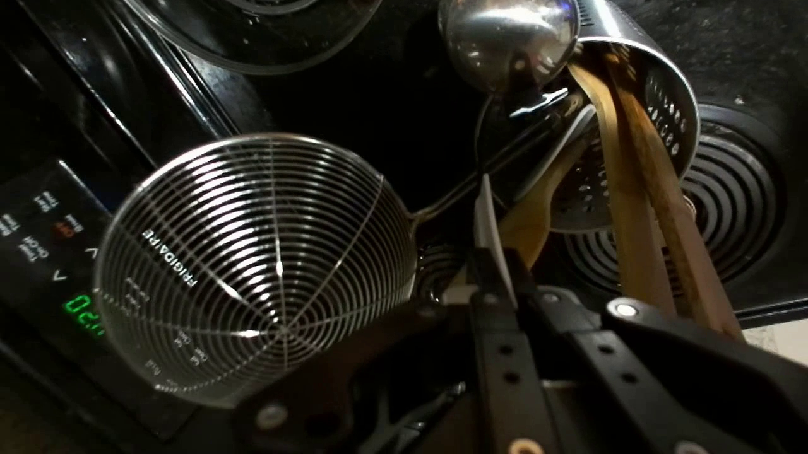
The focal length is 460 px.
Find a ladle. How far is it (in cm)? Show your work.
Position in the image: (509, 44)
Opposite edges: (447, 46), (574, 46)
Size in the image = 574 - 447 = 127 px
True size ≈ 5.6 cm
Depth = focal length · true size / size in the image = 460 · 5.6 / 127 = 20.3 cm
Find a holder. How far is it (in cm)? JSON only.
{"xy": [685, 119], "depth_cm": 24.7}
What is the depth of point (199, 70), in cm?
48.1
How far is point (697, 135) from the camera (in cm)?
24.3
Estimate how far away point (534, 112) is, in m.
0.30
